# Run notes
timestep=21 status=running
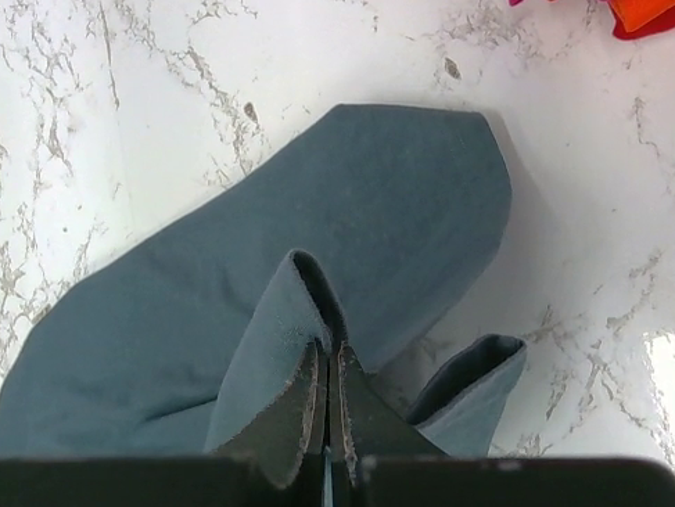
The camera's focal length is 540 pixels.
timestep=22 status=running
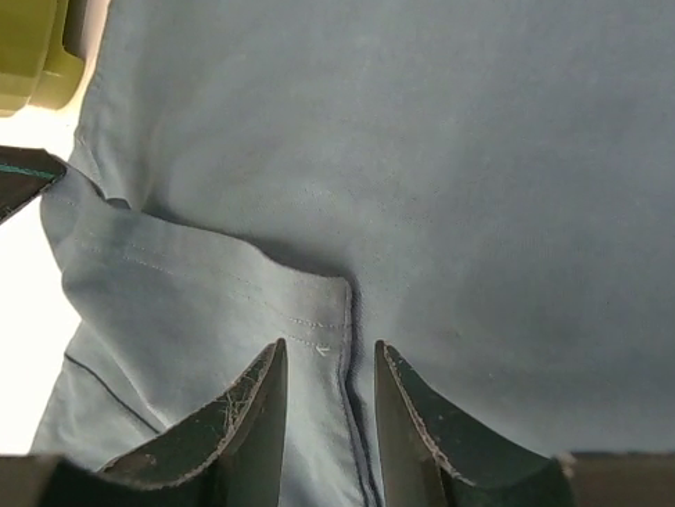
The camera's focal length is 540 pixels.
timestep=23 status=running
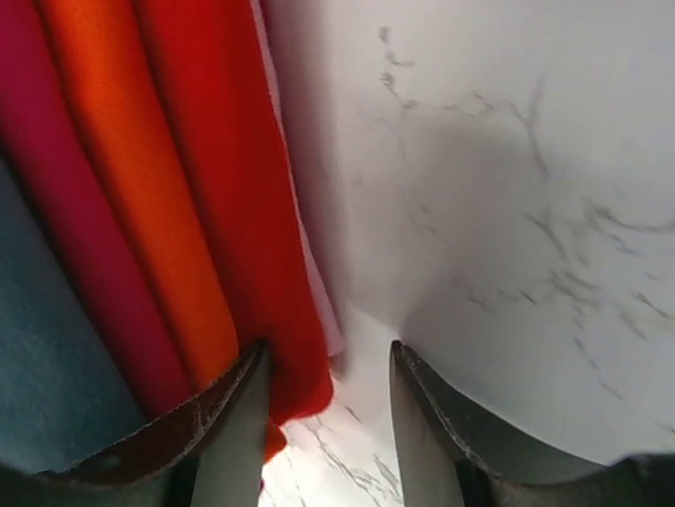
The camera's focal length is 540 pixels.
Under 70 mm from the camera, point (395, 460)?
No.

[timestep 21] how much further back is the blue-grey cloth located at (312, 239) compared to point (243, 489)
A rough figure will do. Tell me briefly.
Roughly 268 mm farther from the camera.

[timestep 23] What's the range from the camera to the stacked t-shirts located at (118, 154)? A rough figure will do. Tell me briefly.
It's 126 mm away.

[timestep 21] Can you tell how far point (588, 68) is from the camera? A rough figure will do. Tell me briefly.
The depth is 259 mm.

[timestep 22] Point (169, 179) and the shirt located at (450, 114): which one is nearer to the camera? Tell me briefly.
The shirt located at (450, 114), I think.

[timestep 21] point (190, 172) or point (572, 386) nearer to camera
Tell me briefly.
Point (572, 386).

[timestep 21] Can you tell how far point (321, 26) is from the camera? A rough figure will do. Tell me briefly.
The camera is 328 mm from point (321, 26).

